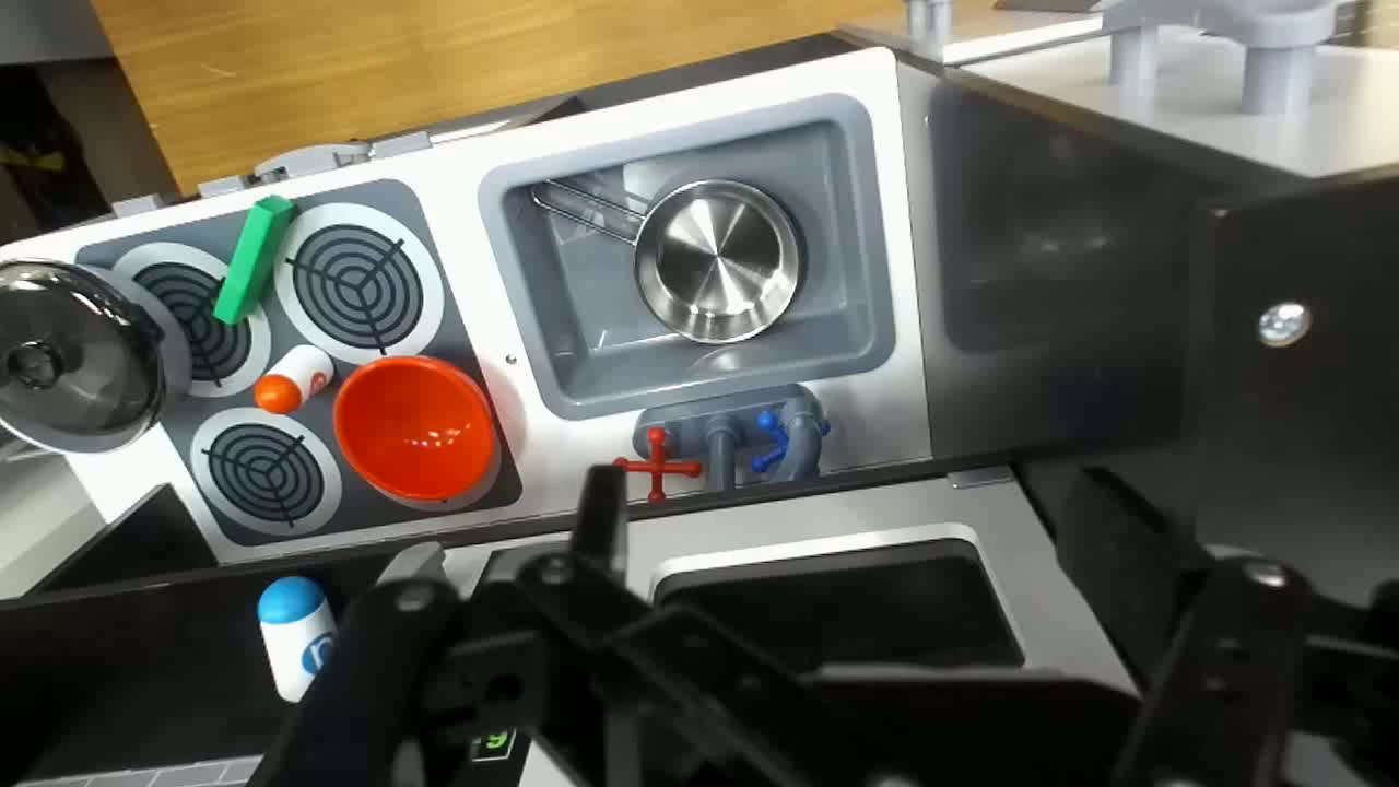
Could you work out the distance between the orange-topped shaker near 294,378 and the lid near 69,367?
Roughly 0.125 m in a straight line.

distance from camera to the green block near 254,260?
Depth: 0.525 m.

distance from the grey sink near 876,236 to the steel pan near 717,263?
Around 0.121 m.

